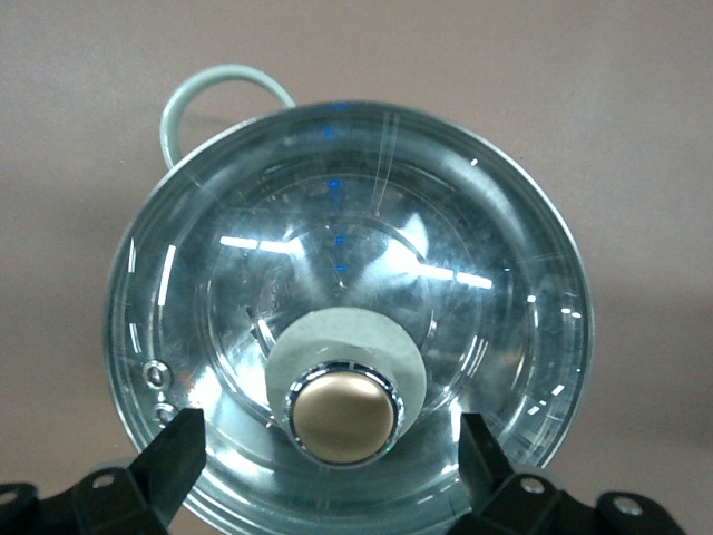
Query: camera to the spot at pixel x=69, y=307 distance pls
Answer in centimetres. No need to be exact. Use a full sentence.
Result: The photo places the spot at pixel x=69, y=307 at a depth of 34 cm.
Query: Camera distance of the spot at pixel x=388, y=144 in centimetres? No need to be exact. Use a full sentence.
Result: From the lens, the spot at pixel x=388, y=144 is about 20 cm away.
Query: Judging by depth only, is the spot at pixel x=544, y=39 nearer to the viewer than the spot at pixel x=355, y=178? Return a boolean.
Result: False
Query: Depth reading at the spot at pixel x=632, y=290 in centimetres? No need to be exact. Use a full sentence.
Result: From the viewpoint of this photo, the spot at pixel x=632, y=290 is 35 cm away.
